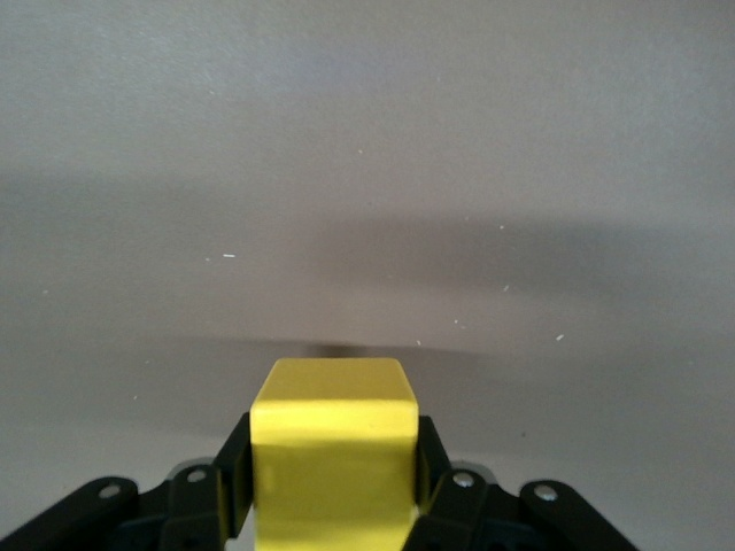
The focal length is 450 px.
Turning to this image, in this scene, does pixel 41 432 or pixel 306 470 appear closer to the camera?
pixel 306 470

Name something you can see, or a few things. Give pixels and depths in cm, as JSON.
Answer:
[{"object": "yellow block", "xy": [333, 454], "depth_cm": 13.2}]

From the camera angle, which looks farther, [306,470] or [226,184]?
[226,184]

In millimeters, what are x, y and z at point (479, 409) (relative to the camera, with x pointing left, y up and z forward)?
(-51, -62, 207)

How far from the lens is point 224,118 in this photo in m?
0.172

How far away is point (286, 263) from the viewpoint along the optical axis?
188mm

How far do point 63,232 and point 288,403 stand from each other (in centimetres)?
13.0

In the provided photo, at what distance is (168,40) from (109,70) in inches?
1.01

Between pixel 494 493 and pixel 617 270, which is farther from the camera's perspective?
pixel 617 270

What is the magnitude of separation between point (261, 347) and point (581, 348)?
143mm

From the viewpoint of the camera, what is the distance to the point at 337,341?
7.79 inches

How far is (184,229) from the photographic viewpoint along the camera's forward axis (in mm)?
184

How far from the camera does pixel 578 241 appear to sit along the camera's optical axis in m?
0.185

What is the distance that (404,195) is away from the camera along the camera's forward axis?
18.0cm

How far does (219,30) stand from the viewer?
16.3cm

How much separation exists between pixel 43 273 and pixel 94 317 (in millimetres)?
28

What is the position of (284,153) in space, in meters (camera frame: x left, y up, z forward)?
(0.034, 0.049, 0.175)

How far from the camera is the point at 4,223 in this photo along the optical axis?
18.3cm
